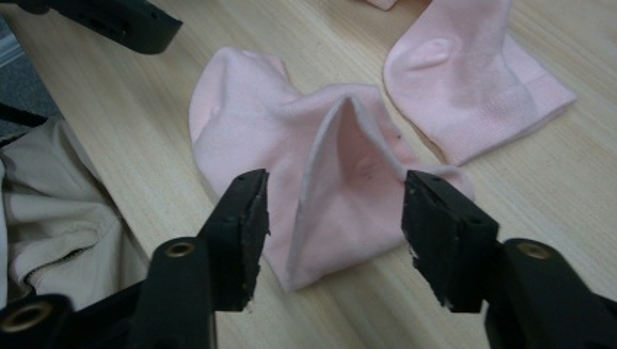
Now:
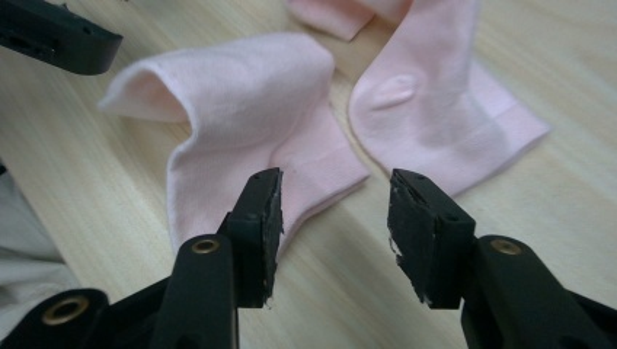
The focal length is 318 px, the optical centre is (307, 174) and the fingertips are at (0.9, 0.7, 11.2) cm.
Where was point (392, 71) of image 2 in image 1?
[428, 36]
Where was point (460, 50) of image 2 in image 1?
[499, 11]
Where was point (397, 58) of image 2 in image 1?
[434, 24]
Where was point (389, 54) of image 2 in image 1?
[426, 20]
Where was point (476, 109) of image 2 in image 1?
[509, 71]
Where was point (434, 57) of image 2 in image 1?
[471, 21]
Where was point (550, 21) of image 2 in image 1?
[583, 1]
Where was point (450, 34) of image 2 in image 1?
out of view
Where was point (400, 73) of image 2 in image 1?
[436, 37]
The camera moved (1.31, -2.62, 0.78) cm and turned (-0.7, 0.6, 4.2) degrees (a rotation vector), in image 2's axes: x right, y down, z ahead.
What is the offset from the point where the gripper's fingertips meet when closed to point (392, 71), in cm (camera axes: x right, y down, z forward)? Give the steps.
Same point in image 1: (428, 36)
Lens distortion: small
Corrected for the turn = (428, 36) rotated by (0.7, -0.6, -4.2) degrees = (414, 23)
Parallax in y = 23 - 71 = -48 px
Pixels from centre = 23 - 174 = -151 px
Depth = (focal length * move down - pixels from centre * move ahead) / parallax = (318 * (-2.62) - (-151) * 0.78) / (-48) = (-833.16 - (-117.78)) / (-48) = -715.38 / (-48) = 14.9 cm
Right of the camera = (x - centre x) * depth / focal length = (392 - 307) * 14.9 / 318 = 4.0 cm
Down from the camera = (y - centre y) * depth / focal length = (71 - 174) * 14.9 / 318 = -4.8 cm
Offset = (right, down, depth) - fingertips = (4.0, -4.8, 14.9) - (0.9, 0.7, 11.2) = (3.1, -5.5, 3.7) cm
If I closed now, would that point be between the fingertips? no
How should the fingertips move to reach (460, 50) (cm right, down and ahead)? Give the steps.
Same point in image 1: (499, 11)
Lens distortion: small
Corrected for the turn = (499, 11) rotated by (0.7, -0.6, -4.2) degrees = (483, -6)
Parallax in y = -6 - 50 = -56 px
Pixels from centre = -6 - 174 = -180 px
Depth = (focal length * move down - pixels from centre * move ahead) / parallax = (318 * (-2.62) - (-180) * 0.78) / (-56) = (-833.16 - (-140.4)) / (-56) = -692.76 / (-56) = 12.4 cm
Right of the camera = (x - centre x) * depth / focal length = (460 - 307) * 12.4 / 318 = 6.0 cm
Down from the camera = (y - centre y) * depth / focal length = (50 - 174) * 12.4 / 318 = -4.8 cm
Offset = (right, down, depth) - fingertips = (6.0, -4.8, 12.4) - (0.9, 0.7, 11.2) = (5.1, -5.5, 1.2) cm
If I closed now, would that point be between the fingertips? no
